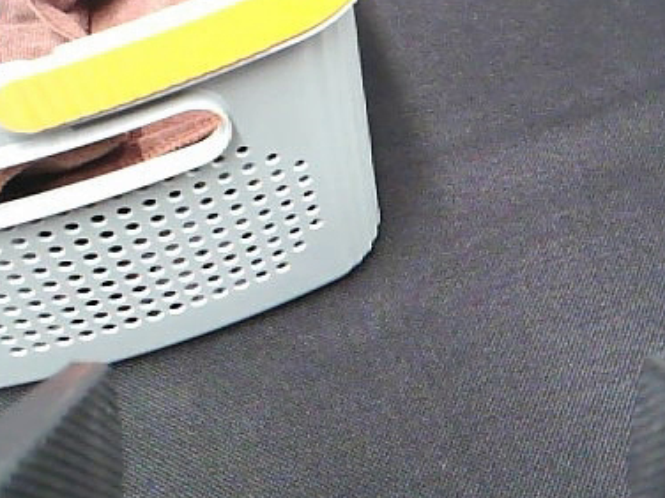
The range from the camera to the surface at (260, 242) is 39.4 centimetres.
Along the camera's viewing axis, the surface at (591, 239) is 43.6 centimetres out.
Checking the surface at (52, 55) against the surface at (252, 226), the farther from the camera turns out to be the surface at (252, 226).
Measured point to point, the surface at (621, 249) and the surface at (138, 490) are 25.3 centimetres apart.
